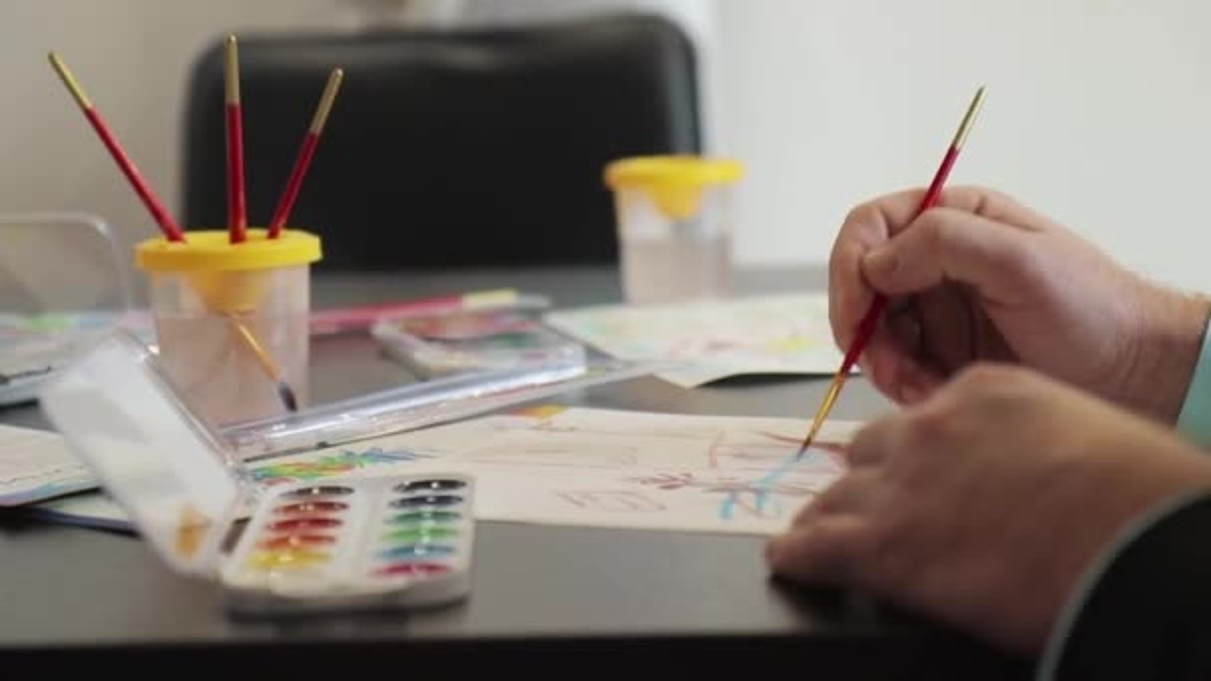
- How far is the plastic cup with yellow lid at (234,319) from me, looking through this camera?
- 105.6 cm.
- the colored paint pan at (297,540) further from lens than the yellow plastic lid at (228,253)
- No.
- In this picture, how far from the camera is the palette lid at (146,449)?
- 83.3 cm.
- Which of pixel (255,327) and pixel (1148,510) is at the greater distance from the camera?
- Pixel (255,327).
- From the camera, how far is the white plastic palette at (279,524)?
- 84.6 cm.
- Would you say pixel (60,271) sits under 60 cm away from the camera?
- No.
